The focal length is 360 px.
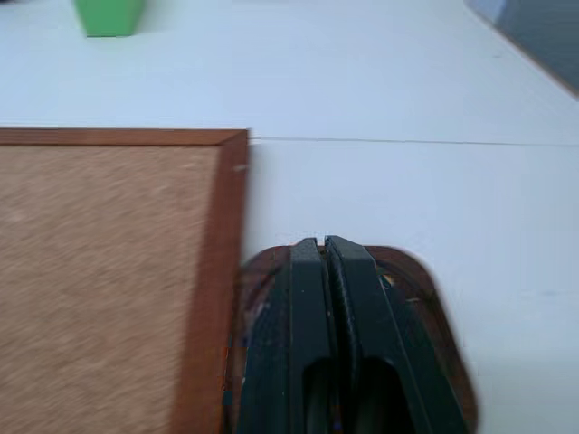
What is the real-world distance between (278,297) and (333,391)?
20 millimetres

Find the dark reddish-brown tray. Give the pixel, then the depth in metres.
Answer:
(437, 297), 0.152 metres

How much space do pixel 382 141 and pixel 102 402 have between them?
0.220m

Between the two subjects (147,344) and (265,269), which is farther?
(265,269)

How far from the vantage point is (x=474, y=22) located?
1.426 ft

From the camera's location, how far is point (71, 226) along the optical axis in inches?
7.00

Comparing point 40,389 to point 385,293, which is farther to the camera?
point 40,389

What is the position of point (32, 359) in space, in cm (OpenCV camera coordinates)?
(-9.4, 5.3, 13.1)

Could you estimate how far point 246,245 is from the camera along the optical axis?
17.9 cm

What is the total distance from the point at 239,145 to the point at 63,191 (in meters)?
0.103

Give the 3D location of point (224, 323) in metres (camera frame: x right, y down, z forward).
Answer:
(-0.024, 0.043, 0.143)

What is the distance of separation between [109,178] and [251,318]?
0.413ft

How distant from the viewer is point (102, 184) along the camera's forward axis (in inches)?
7.88

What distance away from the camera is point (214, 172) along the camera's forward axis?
20.9 centimetres

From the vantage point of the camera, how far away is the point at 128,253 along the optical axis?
6.56 inches

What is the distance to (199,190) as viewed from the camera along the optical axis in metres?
0.198

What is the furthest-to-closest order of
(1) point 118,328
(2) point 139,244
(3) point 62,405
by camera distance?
(2) point 139,244
(1) point 118,328
(3) point 62,405

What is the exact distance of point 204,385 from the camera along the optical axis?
12.7 centimetres
